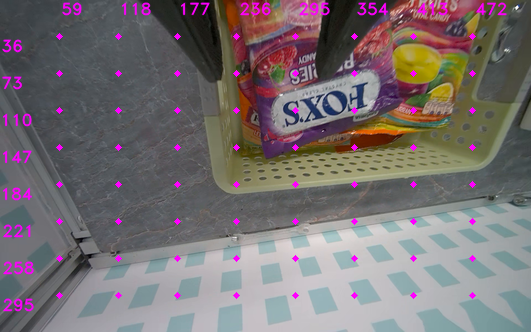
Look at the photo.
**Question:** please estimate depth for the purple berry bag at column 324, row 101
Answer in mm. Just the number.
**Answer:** 168

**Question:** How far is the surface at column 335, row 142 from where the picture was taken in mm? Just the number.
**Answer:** 224

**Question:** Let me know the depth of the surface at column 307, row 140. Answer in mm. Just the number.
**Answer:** 194

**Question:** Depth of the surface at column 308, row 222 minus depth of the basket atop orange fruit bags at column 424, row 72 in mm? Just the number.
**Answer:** 129

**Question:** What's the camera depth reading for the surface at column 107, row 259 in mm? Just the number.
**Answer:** 302

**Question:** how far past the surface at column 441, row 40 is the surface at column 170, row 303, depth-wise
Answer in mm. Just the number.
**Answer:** 88

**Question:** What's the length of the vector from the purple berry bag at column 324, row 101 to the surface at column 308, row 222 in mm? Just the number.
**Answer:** 199

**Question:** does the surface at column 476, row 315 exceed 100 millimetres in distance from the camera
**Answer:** Yep.

